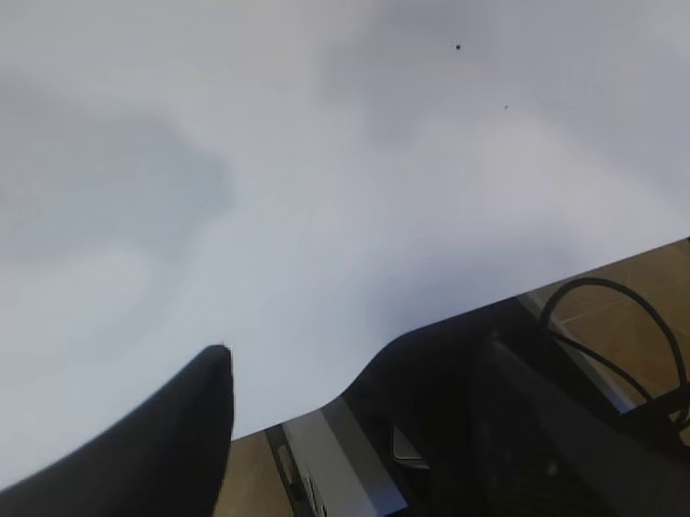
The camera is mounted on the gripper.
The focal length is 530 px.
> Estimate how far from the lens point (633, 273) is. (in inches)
47.9 inches.
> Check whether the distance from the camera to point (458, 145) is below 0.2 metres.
No.
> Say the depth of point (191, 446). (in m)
0.092 metres.
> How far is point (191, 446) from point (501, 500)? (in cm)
6.0 centimetres.
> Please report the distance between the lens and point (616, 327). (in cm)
122.7 centimetres.
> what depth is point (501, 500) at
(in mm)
103 millimetres.
